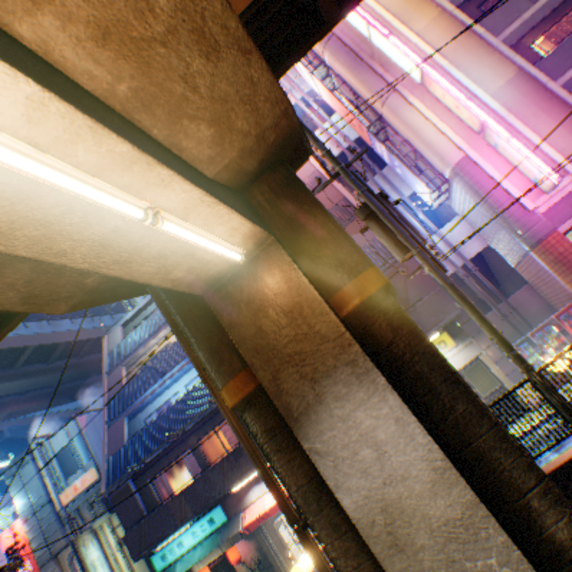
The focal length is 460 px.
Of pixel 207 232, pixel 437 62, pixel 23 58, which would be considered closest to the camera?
pixel 23 58

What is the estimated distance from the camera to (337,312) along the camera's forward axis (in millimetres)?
7096

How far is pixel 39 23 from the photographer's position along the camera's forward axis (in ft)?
10.4

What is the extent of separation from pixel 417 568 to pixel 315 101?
28852mm

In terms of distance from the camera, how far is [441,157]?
19950 mm

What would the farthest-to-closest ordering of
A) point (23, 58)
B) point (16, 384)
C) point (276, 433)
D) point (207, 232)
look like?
point (16, 384) > point (276, 433) > point (207, 232) > point (23, 58)

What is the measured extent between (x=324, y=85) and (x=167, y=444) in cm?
1920

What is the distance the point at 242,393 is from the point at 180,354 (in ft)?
58.0

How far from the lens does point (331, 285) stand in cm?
717

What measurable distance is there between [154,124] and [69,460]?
88.0 feet

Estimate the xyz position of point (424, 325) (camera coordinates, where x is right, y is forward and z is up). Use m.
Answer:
(5.35, 18.36, -1.46)

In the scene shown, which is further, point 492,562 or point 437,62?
point 437,62

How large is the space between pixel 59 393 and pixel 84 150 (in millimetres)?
53953

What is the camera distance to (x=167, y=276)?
618 centimetres

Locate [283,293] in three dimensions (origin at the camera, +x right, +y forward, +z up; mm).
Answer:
(-48, 7056, -97)

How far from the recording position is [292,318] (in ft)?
22.9

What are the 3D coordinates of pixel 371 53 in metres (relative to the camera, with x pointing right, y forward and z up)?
(4.03, 21.27, 11.06)

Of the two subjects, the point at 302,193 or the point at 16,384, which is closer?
the point at 302,193

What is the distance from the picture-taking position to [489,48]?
19626mm

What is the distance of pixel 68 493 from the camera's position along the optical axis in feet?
84.1

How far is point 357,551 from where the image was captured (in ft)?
22.0

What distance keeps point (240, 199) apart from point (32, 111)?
4253 mm

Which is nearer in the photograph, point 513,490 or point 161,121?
point 161,121
